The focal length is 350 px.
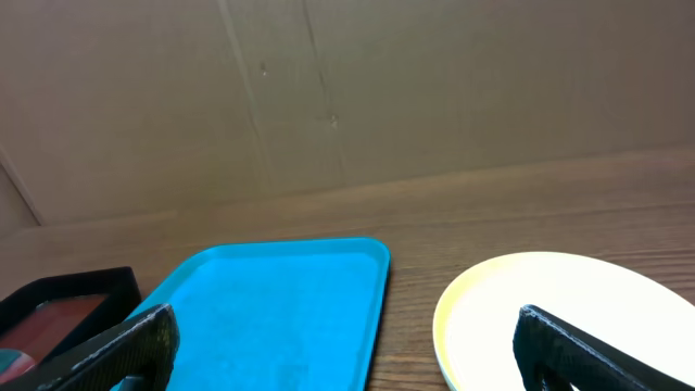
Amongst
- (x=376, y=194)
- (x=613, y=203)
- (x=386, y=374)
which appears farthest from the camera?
(x=376, y=194)

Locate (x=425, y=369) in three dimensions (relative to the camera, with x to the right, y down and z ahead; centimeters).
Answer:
(6.5, 14.0, 28.0)

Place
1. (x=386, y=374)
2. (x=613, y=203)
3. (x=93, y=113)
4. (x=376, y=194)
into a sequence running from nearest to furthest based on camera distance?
(x=386, y=374), (x=613, y=203), (x=376, y=194), (x=93, y=113)

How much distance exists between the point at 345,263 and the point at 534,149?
0.382 m

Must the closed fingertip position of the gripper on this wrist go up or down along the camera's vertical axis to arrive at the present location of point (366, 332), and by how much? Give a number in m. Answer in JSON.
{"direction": "down", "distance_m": 0.094}

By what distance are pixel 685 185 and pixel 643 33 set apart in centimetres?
21.9

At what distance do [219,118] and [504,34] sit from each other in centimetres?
50.4

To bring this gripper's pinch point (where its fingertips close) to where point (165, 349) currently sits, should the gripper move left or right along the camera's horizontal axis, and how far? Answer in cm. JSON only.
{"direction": "left", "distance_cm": 4.6}

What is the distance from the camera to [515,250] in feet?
1.264

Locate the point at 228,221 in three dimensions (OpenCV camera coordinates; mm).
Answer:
(-211, 49, 640)

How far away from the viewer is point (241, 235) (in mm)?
578

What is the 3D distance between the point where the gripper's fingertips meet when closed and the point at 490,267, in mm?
266

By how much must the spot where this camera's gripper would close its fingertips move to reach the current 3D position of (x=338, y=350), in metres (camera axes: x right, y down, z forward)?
(-0.005, 0.106, 0.222)

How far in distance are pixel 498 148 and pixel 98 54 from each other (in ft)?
2.450

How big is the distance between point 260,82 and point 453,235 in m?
0.419

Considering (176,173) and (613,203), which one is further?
(176,173)

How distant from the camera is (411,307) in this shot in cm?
34.5

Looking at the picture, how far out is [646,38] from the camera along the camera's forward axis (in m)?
0.481

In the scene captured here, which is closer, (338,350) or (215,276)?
(338,350)

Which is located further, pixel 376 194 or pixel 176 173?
pixel 176 173

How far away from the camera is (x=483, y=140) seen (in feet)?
1.945

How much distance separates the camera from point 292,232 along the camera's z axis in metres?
0.544

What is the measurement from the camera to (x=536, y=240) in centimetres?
39.0

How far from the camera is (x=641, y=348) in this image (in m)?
0.250

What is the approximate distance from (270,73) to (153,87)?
0.783 feet

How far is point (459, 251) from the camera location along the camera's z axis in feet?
1.334

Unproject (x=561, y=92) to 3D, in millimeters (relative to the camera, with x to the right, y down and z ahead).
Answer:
(332, -155, 534)
